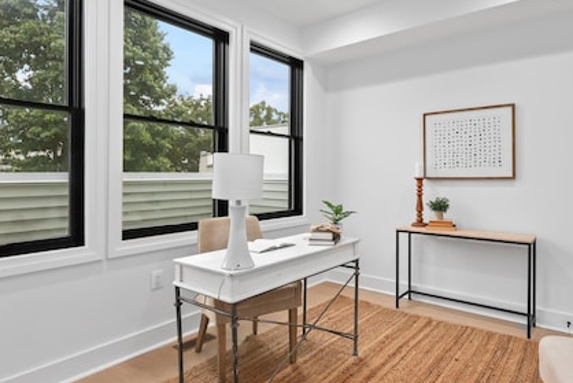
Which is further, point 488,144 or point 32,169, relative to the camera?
point 488,144

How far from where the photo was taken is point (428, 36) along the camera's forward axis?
3.38 metres

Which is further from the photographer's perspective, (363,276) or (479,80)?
(363,276)

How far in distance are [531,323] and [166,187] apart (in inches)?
117

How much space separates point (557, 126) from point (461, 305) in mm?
1705

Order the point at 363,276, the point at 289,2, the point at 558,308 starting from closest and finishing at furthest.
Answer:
1. the point at 558,308
2. the point at 289,2
3. the point at 363,276

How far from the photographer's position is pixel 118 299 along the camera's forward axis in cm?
267

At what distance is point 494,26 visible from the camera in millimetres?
3128

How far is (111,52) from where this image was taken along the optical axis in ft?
8.45

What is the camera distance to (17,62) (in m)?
2.33

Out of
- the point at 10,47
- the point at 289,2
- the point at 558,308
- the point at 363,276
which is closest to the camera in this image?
the point at 10,47

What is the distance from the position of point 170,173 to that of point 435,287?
256 centimetres

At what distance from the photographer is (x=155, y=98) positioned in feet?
9.65

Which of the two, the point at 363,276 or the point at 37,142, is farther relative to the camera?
the point at 363,276

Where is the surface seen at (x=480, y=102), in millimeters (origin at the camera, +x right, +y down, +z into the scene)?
(1704, -781, 3257)

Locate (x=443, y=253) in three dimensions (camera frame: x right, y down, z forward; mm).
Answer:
(1466, 568, 3540)

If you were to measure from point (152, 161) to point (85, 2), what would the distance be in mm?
1090

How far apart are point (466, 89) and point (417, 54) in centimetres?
62

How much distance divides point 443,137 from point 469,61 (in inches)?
27.9

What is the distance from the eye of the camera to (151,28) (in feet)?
9.54

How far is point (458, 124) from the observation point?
3.38 m

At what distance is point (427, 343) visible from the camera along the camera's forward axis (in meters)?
2.76

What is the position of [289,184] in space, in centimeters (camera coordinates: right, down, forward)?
(5, -8, 424)
